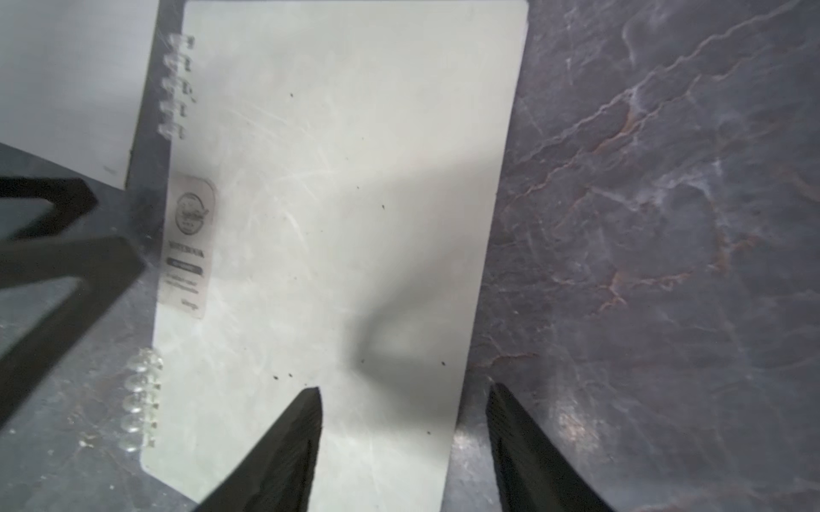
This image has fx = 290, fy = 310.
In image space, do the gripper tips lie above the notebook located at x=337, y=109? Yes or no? No
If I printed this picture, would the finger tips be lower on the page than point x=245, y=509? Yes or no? No
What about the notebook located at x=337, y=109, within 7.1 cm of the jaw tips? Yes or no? No
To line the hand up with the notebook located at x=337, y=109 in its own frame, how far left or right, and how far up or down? Left: 2.9 cm, then up: 8.3 cm
